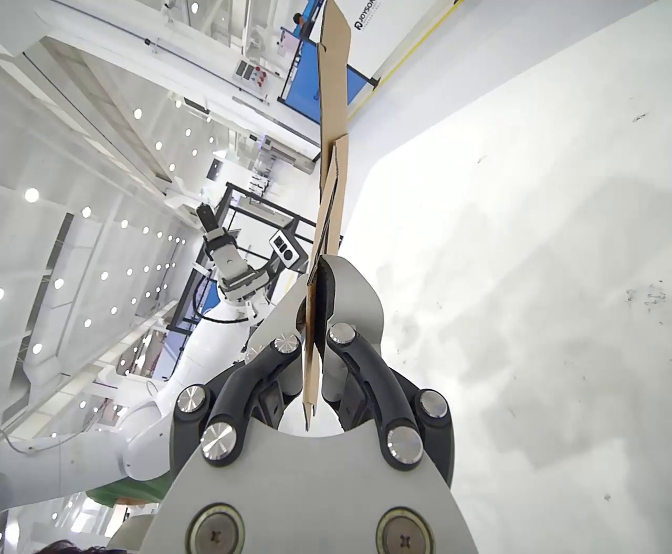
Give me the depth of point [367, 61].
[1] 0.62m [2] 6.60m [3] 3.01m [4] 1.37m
[3]
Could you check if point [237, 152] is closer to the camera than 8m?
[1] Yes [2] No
[1]
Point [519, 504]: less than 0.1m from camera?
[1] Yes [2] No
[2]
